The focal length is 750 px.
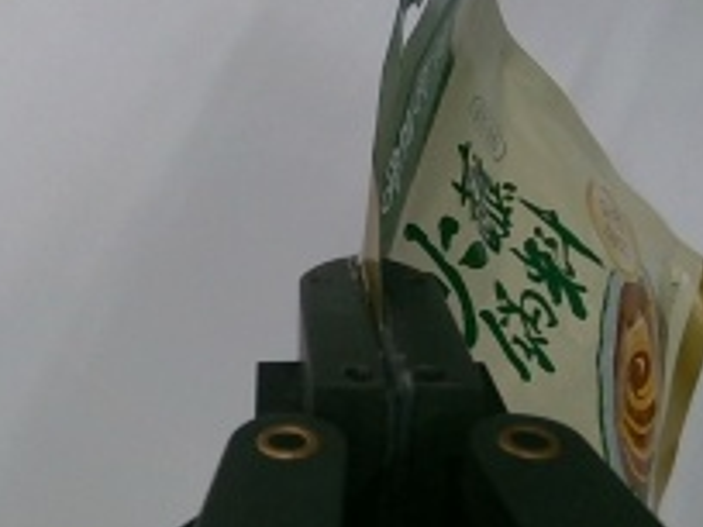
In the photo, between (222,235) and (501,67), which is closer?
(501,67)

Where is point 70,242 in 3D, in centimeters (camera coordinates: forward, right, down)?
(27.5, -10.7, -0.8)

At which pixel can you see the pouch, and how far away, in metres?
[518,263], 0.165 metres

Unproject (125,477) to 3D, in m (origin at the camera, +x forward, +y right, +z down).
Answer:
(0.237, -0.074, 0.070)

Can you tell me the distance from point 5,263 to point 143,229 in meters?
0.055

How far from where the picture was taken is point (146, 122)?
29.4 cm

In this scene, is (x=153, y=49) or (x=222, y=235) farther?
(x=153, y=49)

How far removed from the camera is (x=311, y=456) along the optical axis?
0.234 feet

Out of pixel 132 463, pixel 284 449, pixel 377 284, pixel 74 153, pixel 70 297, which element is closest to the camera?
pixel 284 449

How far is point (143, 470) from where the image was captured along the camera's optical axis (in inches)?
9.33

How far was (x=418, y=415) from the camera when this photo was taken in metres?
0.082

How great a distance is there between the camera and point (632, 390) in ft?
0.593

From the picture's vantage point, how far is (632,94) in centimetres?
27.6

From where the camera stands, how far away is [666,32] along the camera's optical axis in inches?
11.24

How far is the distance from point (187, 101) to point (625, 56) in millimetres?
165

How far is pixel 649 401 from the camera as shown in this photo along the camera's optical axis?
185mm

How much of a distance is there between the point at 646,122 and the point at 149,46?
0.195 meters

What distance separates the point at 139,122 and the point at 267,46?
0.060 m
